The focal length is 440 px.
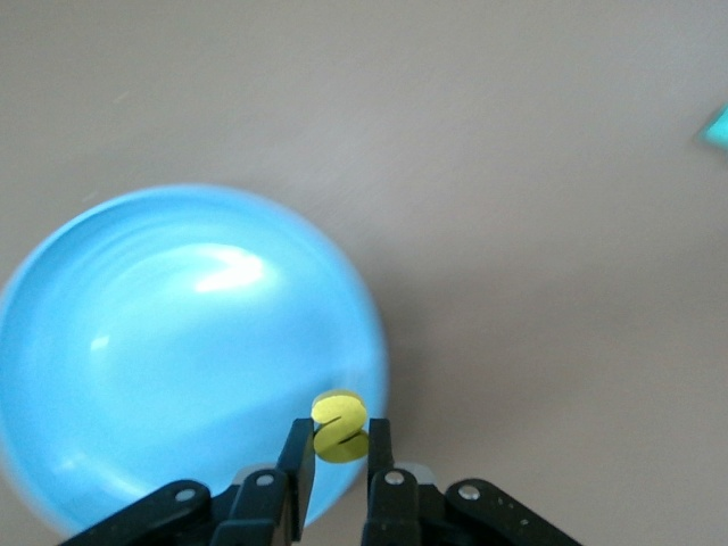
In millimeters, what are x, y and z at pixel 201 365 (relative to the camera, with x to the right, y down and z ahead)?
(-89, 47, 237)

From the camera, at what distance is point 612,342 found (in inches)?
10.46

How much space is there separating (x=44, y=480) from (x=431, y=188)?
25.2 centimetres

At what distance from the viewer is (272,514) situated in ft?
0.329

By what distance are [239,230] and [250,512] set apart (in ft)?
0.517

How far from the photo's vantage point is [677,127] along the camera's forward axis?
26.0cm

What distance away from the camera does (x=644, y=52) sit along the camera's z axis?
25.6 cm

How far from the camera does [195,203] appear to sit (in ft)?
0.733

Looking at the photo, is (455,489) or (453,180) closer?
(455,489)

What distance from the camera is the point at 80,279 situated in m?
0.224

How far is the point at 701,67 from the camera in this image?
0.850 ft

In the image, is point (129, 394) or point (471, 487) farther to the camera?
point (129, 394)

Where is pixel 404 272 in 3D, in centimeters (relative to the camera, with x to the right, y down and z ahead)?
(2.1, -0.3, 25.2)

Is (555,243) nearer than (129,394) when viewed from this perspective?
No

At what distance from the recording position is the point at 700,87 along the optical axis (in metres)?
0.260

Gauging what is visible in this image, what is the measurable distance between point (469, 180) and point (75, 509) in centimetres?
27.1

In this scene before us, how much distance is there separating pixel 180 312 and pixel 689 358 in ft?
0.996

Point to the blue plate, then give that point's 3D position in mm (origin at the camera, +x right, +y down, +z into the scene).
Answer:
[171, 341], at (-105, 34, 235)
